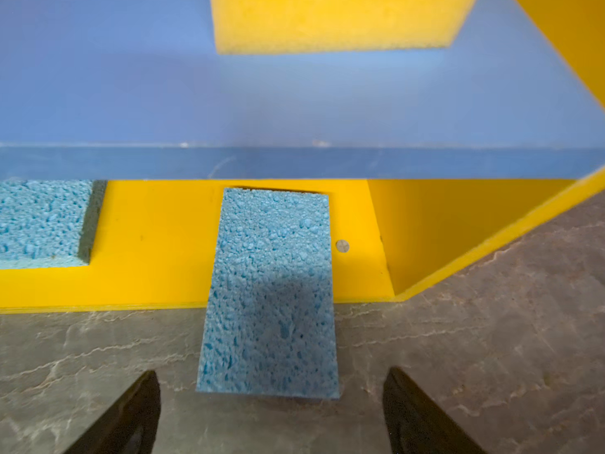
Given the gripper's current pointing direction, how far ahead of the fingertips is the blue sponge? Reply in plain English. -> The gripper's remaining advance to be level with the blue sponge is 7.6 cm.
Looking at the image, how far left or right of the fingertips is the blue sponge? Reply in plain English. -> Compared with the fingertips, the blue sponge sits off to the side by 0.3 cm to the right.
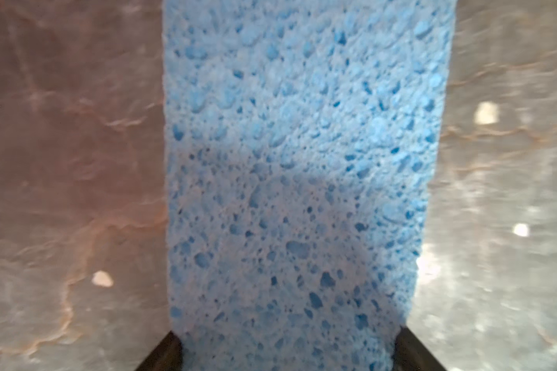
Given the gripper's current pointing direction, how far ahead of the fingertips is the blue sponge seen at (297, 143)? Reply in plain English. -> The gripper's remaining advance to be level with the blue sponge seen at (297, 143) is 0.9 cm.
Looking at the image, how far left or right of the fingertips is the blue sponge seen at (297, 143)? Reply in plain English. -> Compared with the fingertips, the blue sponge seen at (297, 143) sits off to the side by 0.3 cm to the right.
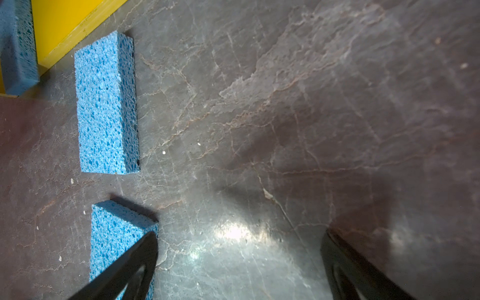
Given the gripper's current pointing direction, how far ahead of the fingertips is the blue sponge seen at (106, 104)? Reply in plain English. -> The gripper's remaining advance to be level with the blue sponge seen at (106, 104) is 9.6 cm.
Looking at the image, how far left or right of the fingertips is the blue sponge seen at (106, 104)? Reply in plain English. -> Compared with the fingertips, the blue sponge seen at (106, 104) sits off to the side by 11.8 cm to the left.
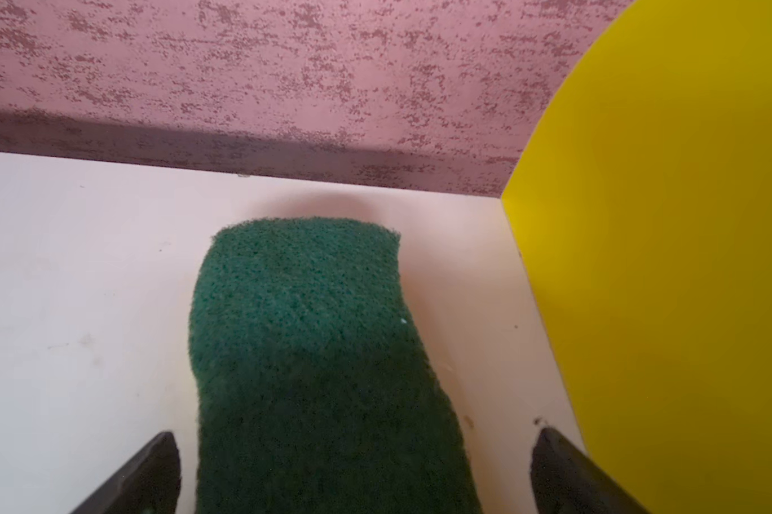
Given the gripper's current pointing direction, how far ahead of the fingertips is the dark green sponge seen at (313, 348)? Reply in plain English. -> The gripper's remaining advance to be level with the dark green sponge seen at (313, 348) is 2.0 cm.
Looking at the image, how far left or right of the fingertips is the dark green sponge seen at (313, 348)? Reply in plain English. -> Compared with the fingertips, the dark green sponge seen at (313, 348) sits off to the side by 0.9 cm to the left.
